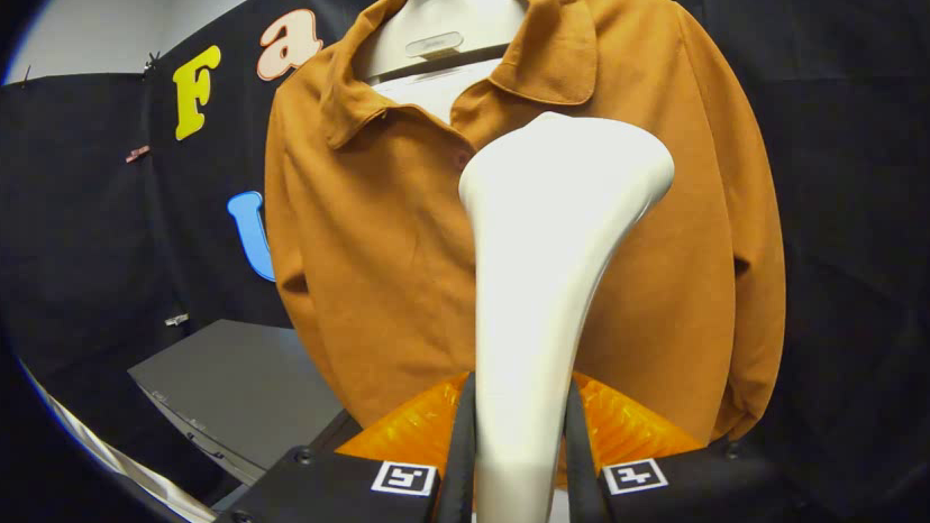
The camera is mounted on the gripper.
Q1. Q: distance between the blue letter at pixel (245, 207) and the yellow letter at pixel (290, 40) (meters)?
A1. Approximately 0.563 m.

